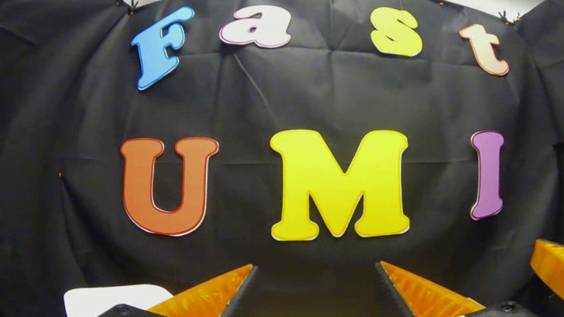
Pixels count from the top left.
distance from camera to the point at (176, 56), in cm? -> 72.6 cm.
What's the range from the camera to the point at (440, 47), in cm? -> 65.5 cm or so.
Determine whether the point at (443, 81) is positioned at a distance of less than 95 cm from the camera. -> Yes.
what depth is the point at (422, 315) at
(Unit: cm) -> Looks like 7.3 cm.
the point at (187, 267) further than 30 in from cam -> No.
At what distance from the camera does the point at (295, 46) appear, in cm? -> 69.5 cm from the camera.
